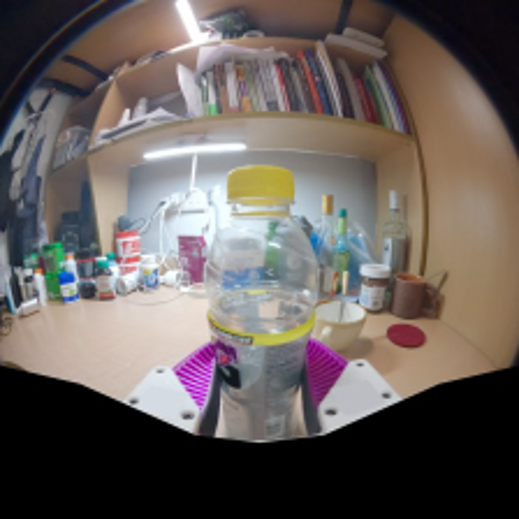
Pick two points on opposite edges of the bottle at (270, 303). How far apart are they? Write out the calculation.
Real size ≈ 5.1 cm
Edge pixels: (209, 303), (313, 303)
Apparent size = 313 − 209 = 104 px
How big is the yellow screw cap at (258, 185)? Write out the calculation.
Real size ≈ 3.3 cm
Edge pixels: (228, 185), (293, 185)
Apparent size = 293 − 228 = 65 px
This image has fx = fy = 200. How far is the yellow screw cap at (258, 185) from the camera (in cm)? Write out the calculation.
Depth = focal length × real size ÷ apparent size = 200 × 3.3 ÷ 65 = 10.2 cm
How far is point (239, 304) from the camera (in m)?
0.089
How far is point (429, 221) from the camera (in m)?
0.388
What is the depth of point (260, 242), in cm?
8.9
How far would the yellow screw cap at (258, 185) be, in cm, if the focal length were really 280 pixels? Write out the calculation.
Depth = focal length × real size ÷ apparent size = 280 × 3.3 ÷ 65 = 14.2 cm
